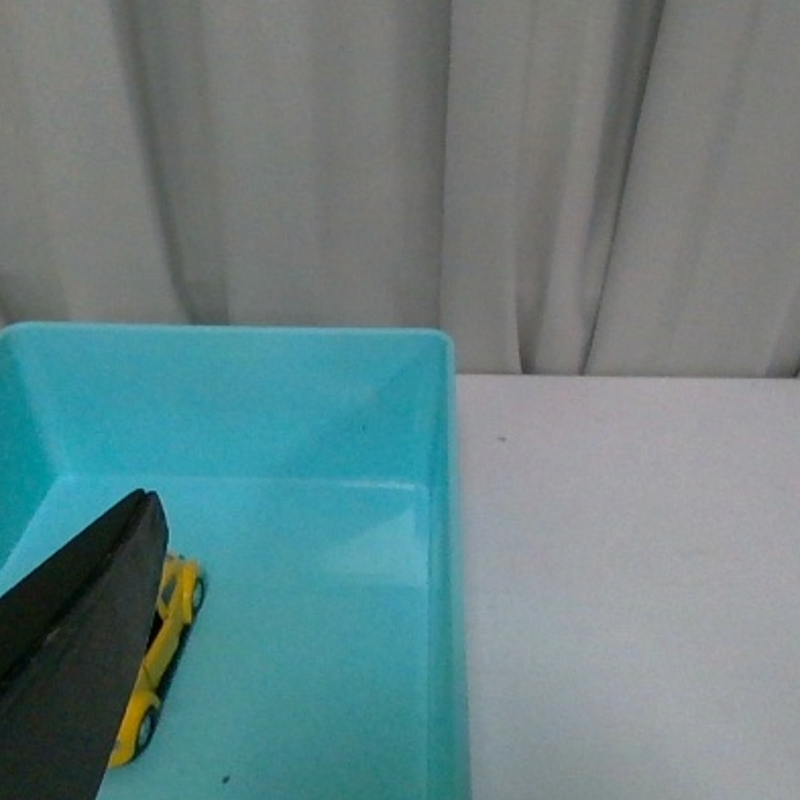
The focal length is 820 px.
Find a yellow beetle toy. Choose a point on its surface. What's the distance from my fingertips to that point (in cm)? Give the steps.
Where the fingertips would meet: pixel (475, 496), depth ~ 10.2 cm
Yellow beetle toy: pixel (163, 660), depth ~ 35.1 cm
Forward = object depth - fingertip depth = 35.1 - 10.2 = 24.9 cm
Right of the fingertips ~ -11.3 cm
Down from the fingertips ~ 12.4 cm
Distance = sqrt(forward**2 + right**2 + down**2) = sqrt(24.9**2 + (-11.3)**2 + 12.4**2) = 30.0 cm
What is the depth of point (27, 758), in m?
0.071
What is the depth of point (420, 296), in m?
0.529
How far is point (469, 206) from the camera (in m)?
0.475
